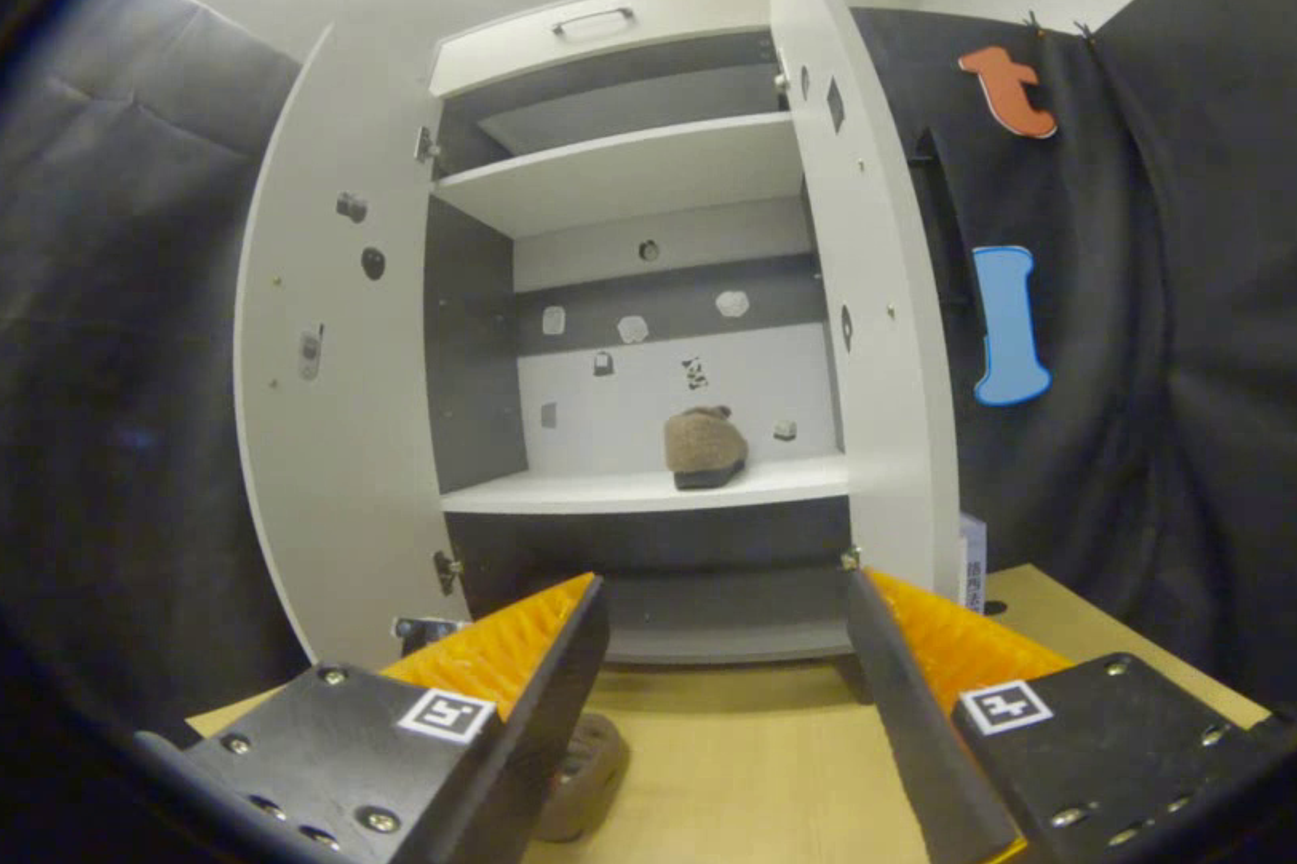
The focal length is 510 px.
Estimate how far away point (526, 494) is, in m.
0.561
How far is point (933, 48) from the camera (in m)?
0.827
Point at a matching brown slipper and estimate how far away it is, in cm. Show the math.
Location: (706, 444)
Edge pixels: (663, 451), (746, 444)
Size in the image = √((746 − 663)² + (451 − 444)²) = 83 px
Real size ≈ 9.1 cm
Distance from the camera = focal length × real size ÷ size in the image = 510 × 9.1 ÷ 83 = 55.9 cm
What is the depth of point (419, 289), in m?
0.544
